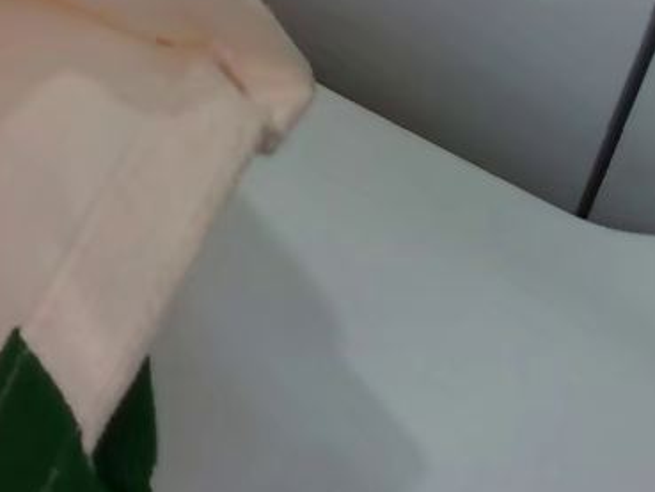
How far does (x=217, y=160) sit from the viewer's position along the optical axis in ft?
0.606

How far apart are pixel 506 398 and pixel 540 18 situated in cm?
11.1

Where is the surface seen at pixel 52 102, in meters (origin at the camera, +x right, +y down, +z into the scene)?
(-0.057, -0.030, 0.222)

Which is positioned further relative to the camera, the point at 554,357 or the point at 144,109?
the point at 554,357

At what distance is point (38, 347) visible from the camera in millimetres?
207

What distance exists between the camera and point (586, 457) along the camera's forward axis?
269 millimetres

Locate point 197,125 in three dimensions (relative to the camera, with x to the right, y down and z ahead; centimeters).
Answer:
(-2.3, -2.2, 19.1)

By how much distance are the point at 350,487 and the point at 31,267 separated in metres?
0.097

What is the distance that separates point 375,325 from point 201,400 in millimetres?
50

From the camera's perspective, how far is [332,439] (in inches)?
10.58

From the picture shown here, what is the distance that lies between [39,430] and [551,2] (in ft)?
0.609

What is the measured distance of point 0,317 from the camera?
0.219 metres

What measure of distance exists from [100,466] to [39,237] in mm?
47

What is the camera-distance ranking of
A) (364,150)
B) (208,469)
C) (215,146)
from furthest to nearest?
(364,150) → (208,469) → (215,146)

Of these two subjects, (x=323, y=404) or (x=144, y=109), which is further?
(x=323, y=404)

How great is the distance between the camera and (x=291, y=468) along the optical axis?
264 mm

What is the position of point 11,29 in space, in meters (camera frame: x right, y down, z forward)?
(-0.071, -0.049, 0.239)

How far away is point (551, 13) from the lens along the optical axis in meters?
0.307

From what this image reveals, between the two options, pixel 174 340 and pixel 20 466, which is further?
pixel 174 340

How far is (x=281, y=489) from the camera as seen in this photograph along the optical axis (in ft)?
0.857

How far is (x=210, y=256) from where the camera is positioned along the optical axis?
299 mm

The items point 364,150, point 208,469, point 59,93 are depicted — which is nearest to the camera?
point 59,93

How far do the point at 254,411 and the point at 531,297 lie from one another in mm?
81
